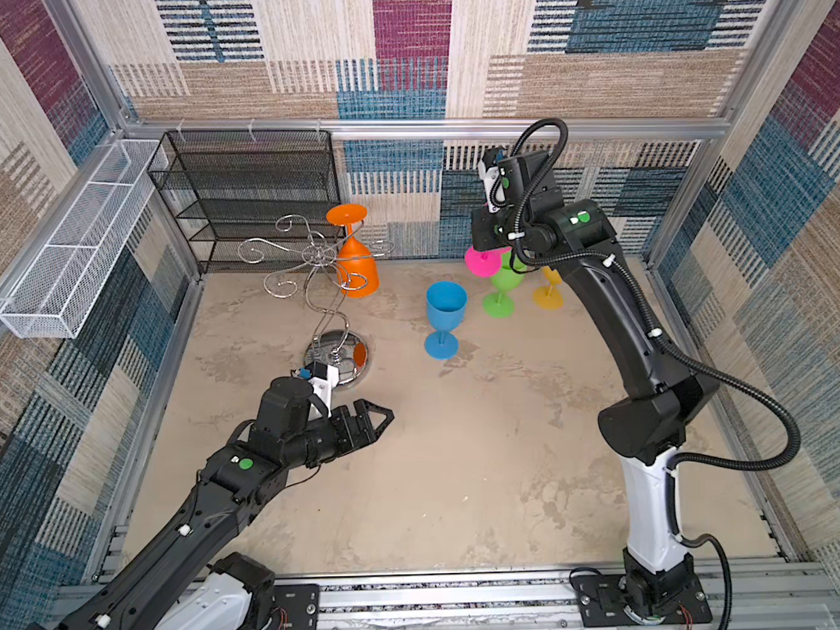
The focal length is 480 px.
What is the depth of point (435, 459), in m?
0.906
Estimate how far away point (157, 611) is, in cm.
45.3
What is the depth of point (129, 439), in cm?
97.1
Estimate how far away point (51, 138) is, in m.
0.779
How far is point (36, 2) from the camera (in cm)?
75.4
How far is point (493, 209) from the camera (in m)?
0.729
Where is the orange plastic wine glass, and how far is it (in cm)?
(358, 272), 93.6 cm
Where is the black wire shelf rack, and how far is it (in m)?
(240, 200), 1.122 m
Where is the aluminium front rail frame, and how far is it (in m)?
(512, 624), 0.737 m
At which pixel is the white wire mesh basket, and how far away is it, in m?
(59, 293), 0.718 m
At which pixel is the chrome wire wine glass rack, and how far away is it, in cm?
(321, 260), 79.7 cm
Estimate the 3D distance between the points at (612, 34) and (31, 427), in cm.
115.8
